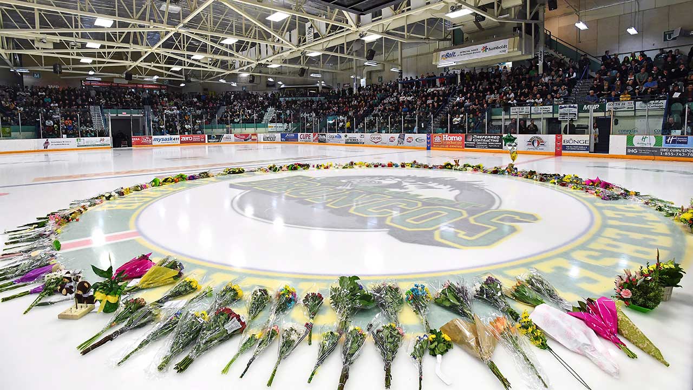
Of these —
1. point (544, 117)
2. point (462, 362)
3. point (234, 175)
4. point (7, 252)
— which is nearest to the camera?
point (462, 362)

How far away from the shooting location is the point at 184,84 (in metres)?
54.1

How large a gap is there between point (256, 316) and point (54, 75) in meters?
52.7

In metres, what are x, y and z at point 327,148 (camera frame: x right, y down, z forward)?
(-1.40, -3.46, 30.66)

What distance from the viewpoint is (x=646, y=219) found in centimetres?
709

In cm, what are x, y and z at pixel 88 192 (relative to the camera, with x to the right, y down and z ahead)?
(-698, -8, 1109)

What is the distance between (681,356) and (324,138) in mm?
34846

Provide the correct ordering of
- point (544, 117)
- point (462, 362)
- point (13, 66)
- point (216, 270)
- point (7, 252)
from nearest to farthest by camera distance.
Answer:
point (462, 362), point (216, 270), point (7, 252), point (544, 117), point (13, 66)

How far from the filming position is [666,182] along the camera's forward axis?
11383 mm

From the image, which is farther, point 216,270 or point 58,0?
point 58,0

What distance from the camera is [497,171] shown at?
527 inches

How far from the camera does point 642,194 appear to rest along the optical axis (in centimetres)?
945

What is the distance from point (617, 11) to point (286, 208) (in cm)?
3273

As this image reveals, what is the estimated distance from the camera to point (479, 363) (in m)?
2.99

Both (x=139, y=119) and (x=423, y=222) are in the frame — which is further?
(x=139, y=119)

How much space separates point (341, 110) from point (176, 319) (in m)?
38.1

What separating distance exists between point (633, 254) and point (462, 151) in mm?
21196

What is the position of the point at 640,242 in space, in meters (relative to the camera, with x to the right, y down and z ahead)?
(4.12, 0.67, 5.74)

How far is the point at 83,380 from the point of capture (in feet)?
9.27

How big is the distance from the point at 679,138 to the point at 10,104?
47694mm

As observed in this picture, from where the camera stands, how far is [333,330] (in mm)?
3475

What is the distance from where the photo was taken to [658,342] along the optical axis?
3191mm

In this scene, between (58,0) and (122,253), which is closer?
(122,253)
